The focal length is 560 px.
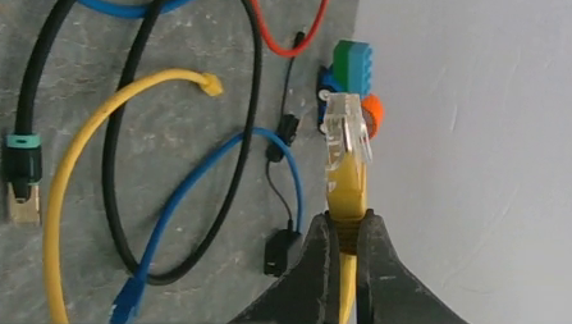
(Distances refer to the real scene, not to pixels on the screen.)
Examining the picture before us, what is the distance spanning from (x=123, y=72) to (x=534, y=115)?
25.29 inches

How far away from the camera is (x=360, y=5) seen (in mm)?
851

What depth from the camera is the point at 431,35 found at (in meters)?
0.821

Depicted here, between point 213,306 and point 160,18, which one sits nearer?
point 160,18

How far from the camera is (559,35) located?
766 mm

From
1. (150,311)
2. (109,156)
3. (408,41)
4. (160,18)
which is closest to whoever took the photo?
(109,156)

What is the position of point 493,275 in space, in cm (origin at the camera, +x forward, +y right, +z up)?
(78.8, 30.7, -16.9)

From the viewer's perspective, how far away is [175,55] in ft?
1.225

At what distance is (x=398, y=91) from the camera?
831 mm

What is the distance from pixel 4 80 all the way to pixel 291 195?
1.400ft

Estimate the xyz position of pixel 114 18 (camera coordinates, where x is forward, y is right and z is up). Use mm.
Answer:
(311, -91, 77)

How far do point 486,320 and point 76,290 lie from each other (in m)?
0.648

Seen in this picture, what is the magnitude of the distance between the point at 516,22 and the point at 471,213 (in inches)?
11.49

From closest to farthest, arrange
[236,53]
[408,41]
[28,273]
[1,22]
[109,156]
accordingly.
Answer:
[1,22] → [28,273] → [109,156] → [236,53] → [408,41]

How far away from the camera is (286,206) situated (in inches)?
23.97

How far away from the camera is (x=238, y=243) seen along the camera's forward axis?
0.526 m

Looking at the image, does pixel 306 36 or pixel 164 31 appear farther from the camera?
pixel 306 36

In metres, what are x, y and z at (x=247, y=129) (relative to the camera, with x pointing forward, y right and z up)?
(0.482, -0.031, 0.027)

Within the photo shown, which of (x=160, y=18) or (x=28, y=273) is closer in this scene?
(x=28, y=273)

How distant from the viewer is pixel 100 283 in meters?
0.338

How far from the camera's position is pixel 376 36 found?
843mm

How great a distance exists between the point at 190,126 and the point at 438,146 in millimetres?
503

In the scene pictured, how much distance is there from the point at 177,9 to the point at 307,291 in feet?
1.010
